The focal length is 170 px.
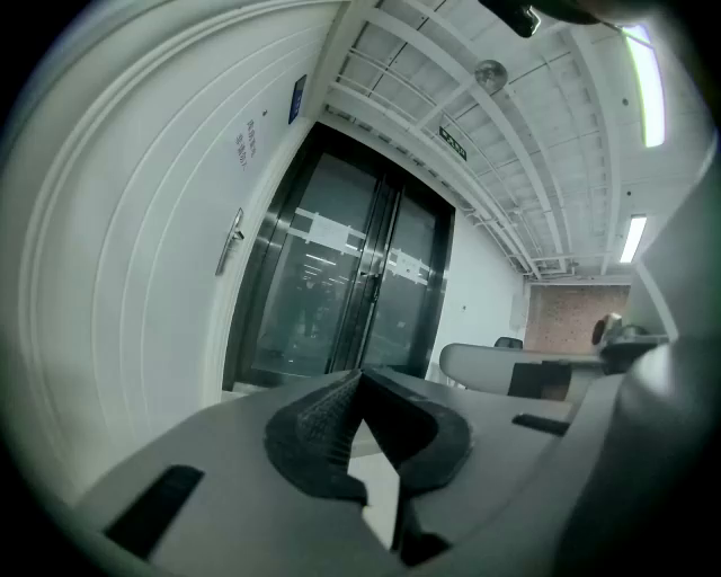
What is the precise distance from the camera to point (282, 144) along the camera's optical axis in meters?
0.808

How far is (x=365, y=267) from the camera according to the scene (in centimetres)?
150.0

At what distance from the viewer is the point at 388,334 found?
1.616 meters

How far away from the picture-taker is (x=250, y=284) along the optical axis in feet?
3.367

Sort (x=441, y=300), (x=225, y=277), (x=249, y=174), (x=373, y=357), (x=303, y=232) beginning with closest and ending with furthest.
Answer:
1. (x=249, y=174)
2. (x=225, y=277)
3. (x=303, y=232)
4. (x=373, y=357)
5. (x=441, y=300)

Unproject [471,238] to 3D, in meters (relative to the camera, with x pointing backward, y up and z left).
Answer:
(-2.057, 0.677, -1.550)

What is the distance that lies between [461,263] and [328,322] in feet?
5.706

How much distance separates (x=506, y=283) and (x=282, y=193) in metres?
3.665

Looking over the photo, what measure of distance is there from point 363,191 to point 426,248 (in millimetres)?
935

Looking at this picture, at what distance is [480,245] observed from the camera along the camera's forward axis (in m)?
2.162

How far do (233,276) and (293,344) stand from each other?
2.367 ft

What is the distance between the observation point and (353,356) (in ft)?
4.774

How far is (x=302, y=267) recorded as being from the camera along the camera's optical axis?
1293 millimetres

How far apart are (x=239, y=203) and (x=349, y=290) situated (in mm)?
1028

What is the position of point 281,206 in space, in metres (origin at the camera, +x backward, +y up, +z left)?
(-1.114, 0.590, 0.575)

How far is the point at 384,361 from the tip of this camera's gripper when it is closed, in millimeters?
1662

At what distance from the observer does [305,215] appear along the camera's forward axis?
129.6 centimetres

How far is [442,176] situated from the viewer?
150.8 centimetres

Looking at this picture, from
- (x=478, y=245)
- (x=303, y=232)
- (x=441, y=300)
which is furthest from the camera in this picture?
(x=478, y=245)

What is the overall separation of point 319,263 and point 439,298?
4.350ft

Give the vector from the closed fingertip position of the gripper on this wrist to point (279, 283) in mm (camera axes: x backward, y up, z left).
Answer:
(-1112, 81, 613)

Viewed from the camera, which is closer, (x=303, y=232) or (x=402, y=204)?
(x=303, y=232)

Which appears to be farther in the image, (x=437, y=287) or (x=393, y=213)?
(x=437, y=287)

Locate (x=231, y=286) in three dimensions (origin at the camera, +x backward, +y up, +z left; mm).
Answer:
(-780, 2, 681)

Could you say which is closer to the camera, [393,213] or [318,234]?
[318,234]

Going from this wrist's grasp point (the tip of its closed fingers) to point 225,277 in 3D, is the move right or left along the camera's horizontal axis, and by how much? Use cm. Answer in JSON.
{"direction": "left", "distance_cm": 68.3}

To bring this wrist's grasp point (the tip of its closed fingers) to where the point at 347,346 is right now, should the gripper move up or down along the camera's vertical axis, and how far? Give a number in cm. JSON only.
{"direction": "down", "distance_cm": 46.8}
